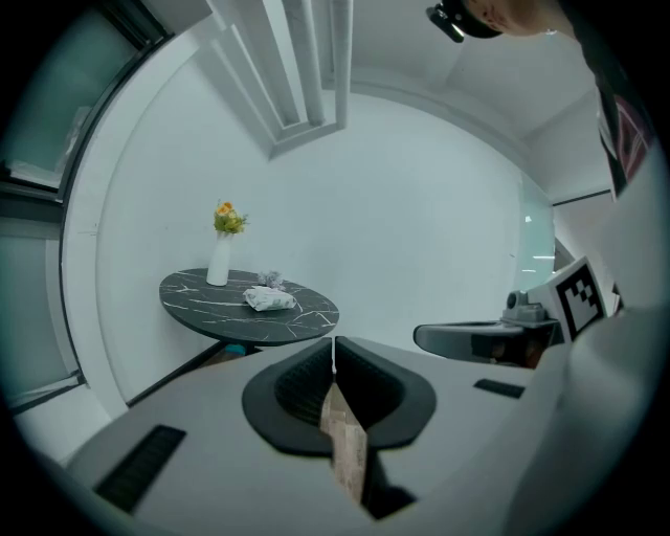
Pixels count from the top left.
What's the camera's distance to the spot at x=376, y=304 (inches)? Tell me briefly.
The spot at x=376, y=304 lies at roughly 42.7 inches from the camera.

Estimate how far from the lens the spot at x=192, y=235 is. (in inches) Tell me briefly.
From the viewpoint of this photo, the spot at x=192, y=235 is 25.3 inches away.

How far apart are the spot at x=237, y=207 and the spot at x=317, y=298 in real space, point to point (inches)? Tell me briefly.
The spot at x=237, y=207 and the spot at x=317, y=298 sit about 31.8 inches from each other.

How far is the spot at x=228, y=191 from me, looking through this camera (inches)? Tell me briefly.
Relative to the camera, the spot at x=228, y=191 sits at a depth of 32.0 inches.

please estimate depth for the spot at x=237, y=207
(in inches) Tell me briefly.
In camera coordinates, the spot at x=237, y=207 has a depth of 36.8 inches.

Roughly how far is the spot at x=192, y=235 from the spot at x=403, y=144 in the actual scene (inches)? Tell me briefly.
The distance from the spot at x=192, y=235 to the spot at x=403, y=144 is 62.9 inches.

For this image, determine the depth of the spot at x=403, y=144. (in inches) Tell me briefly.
From the lens, the spot at x=403, y=144 is about 41.5 inches away.

